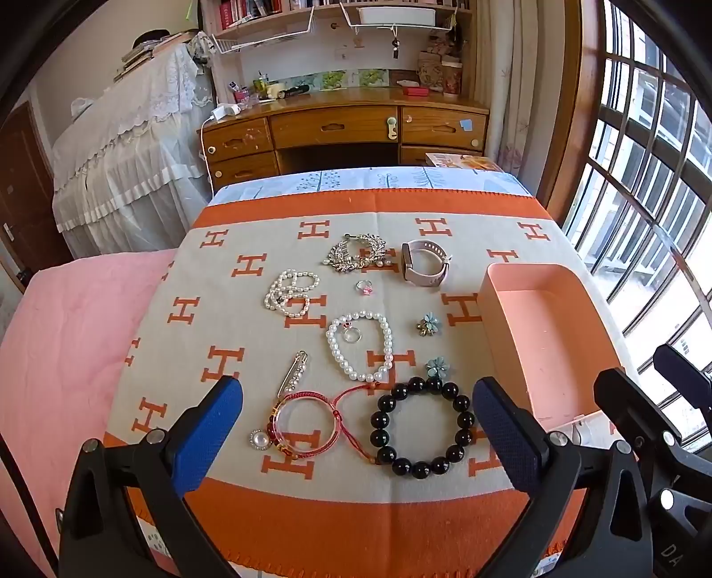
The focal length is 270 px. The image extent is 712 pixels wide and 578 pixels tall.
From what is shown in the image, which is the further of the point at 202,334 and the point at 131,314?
the point at 131,314

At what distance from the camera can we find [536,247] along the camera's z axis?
33.9 centimetres

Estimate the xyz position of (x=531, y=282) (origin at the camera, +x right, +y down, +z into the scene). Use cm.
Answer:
(21.1, -2.4, 27.6)

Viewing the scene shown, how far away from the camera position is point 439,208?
0.41 metres

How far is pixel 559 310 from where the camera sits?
26.4 cm

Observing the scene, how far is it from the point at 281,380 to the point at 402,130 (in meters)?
0.97

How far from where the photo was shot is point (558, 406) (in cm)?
19.8

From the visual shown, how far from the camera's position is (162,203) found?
1026 millimetres

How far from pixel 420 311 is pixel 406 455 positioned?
149 mm

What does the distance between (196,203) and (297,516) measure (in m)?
1.32

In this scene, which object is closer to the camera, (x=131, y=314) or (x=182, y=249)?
(x=182, y=249)

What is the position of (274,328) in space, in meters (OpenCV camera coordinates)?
(-0.086, 0.029, 0.286)

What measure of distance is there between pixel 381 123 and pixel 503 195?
2.118 feet

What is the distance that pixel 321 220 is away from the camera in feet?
1.32

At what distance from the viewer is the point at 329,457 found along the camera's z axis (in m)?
0.20

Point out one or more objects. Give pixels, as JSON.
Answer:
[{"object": "red cord bracelet", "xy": [306, 418]}, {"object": "black bead bracelet", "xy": [423, 427]}]

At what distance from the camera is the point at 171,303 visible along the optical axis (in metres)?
0.32

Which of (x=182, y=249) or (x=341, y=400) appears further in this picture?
(x=182, y=249)
